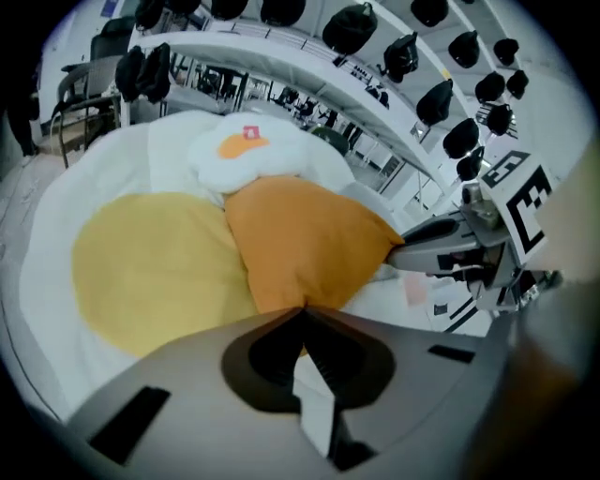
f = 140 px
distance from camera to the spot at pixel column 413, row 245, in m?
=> 0.132 m
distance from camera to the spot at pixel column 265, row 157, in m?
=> 0.273 m
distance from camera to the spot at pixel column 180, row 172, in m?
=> 0.272 m
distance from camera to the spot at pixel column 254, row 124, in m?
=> 0.313 m
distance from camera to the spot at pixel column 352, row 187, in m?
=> 0.379 m
